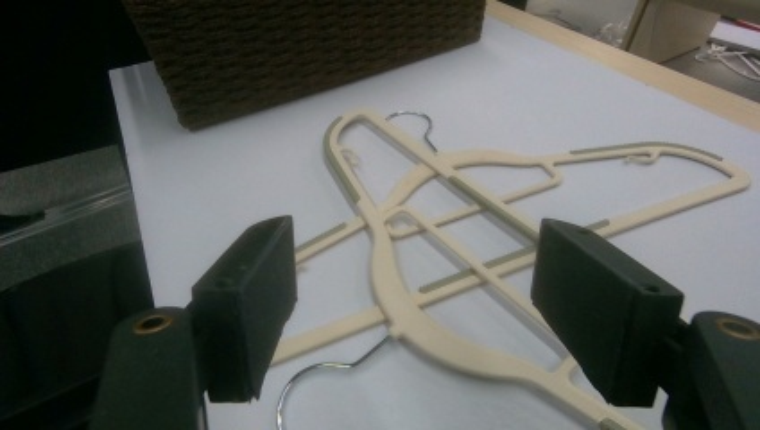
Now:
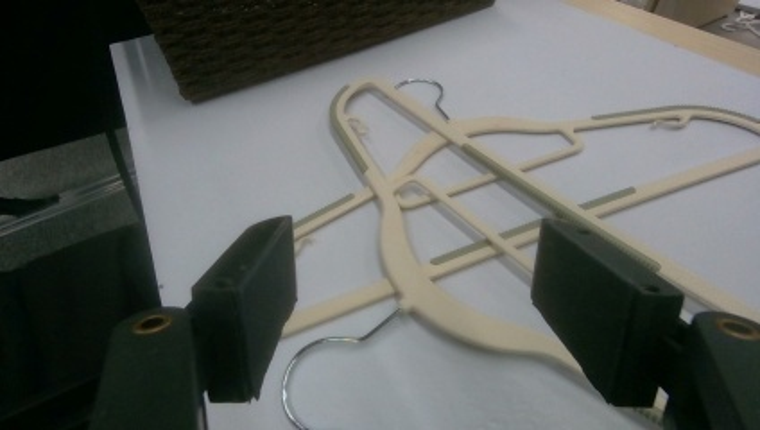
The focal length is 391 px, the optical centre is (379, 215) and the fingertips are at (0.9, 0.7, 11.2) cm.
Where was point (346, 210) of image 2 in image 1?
[339, 239]
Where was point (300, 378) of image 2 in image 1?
[294, 403]
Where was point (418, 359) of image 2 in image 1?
[407, 384]
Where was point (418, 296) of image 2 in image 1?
[407, 323]
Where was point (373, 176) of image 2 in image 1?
[365, 206]
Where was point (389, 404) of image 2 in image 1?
[380, 428]
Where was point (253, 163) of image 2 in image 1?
[249, 191]
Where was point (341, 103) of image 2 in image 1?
[334, 133]
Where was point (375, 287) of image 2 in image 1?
[366, 314]
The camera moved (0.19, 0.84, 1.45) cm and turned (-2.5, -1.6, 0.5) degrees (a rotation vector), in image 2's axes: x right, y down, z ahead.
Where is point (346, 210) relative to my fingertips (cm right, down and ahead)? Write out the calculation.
Match in image 1: (339, 239)
Lens distortion: small
Corrected for the turn = (339, 239) rotated by (2.5, 1.6, -0.5) degrees = (350, 222)
Disparity in y = 222 - 210 = 12 px
Pixels from centre = 222 - 215 = 7 px
Depth = (focal length × move down - pixels from centre × move ahead) / disparity = (391 × 0.84 - 7 × 1.45) / 12 = (328.44 - 10.15) / 12 = 318.29 / 12 = 26.5 cm
Right of the camera = (x - centre x) × depth / focal length = (346 - 379) × 26.5 / 391 = -2.2 cm
Down from the camera = (y - centre y) × depth / focal length = (210 - 215) × 26.5 / 391 = -0.3 cm
Offset = (right, down, depth) - fingertips = (-2.2, -0.3, 26.5) - (0.9, 0.7, 11.2) = (-3.1, -1.0, 15.3) cm
Between the fingers? no
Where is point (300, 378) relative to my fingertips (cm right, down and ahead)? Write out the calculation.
Match in image 1: (294, 403)
Lens distortion: small
Corrected for the turn = (294, 403) rotated by (2.5, 1.6, -0.5) degrees = (308, 382)
Disparity in x = 308 - 300 = 8 px, too small to triangulate
Depth by eye ≈ 20.1 cm
Right of the camera = (x - centre x) × depth / focal length = (300 - 379) × 20.1 / 391 = -4.1 cm
Down from the camera = (y - centre y) × depth / focal length = (378 - 215) × 20.1 / 391 = 8.4 cm
Offset = (right, down, depth) - fingertips = (-4.1, 8.4, 20.1) - (0.9, 0.7, 11.2) = (-5.0, 7.7, 8.9) cm
Between the fingers? no
